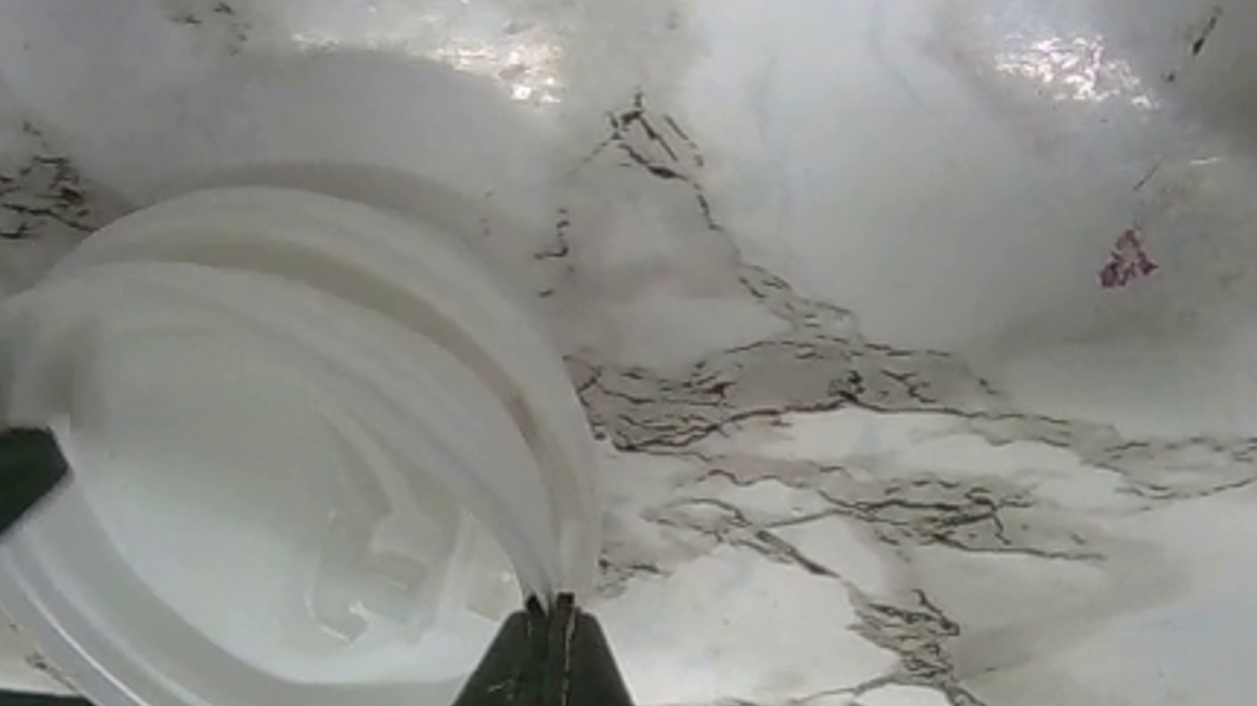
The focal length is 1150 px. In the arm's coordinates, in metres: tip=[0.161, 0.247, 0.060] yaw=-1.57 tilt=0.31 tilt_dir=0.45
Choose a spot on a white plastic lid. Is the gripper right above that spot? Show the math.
White plastic lid: at (325, 441)
Spot straight below the gripper: (598, 475)
Offset right in the image ≈ -0.037 m
Offset up in the image ≈ 0.014 m
Image right, in the arm's axes = (cos(yaw), sin(yaw)) = (cos(-1.57), sin(-1.57)) = (0.001, -1.000)
Image up, in the arm's axes = (-sin(yaw), cos(yaw)) = (1.000, 0.001)
Move = offset right · image right + offset up · image up = -0.037 · (0.001, -1.000) + 0.014 · (1.000, 0.001) = (0.014, 0.037) m
New position = tip + move = (0.161, 0.247) + (0.014, 0.037) = (0.175, 0.284) m
Length of the move = √(0.014² + 0.037²) = 0.040 m
Lined up (within 0.02 m)? 0.040 ≥ 0.02, so no
